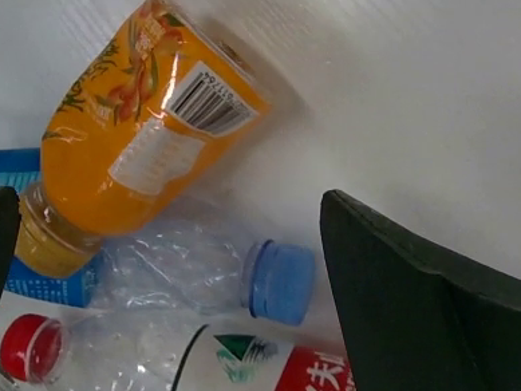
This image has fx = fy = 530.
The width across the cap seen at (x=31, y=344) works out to 2.9 centimeters.
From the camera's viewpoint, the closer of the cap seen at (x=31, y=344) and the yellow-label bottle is the yellow-label bottle.
